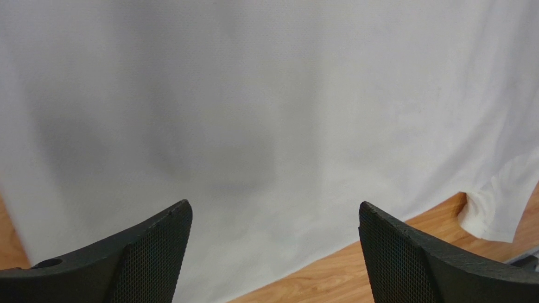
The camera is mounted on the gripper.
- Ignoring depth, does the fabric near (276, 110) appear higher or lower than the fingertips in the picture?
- higher
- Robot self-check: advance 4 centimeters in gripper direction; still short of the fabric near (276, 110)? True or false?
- true
